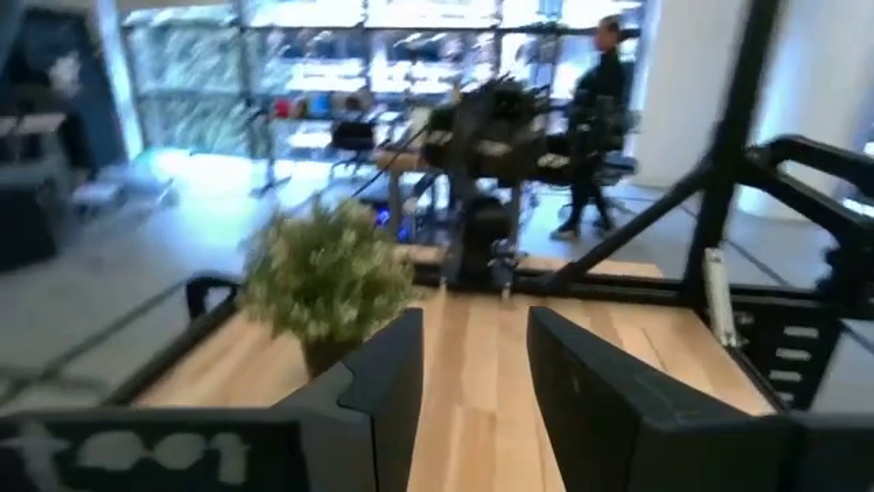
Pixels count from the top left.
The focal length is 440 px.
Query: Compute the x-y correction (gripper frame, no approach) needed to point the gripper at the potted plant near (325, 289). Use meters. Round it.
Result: 0.13 m to the left and 0.13 m down.
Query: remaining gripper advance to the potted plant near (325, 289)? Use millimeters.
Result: 304 mm.
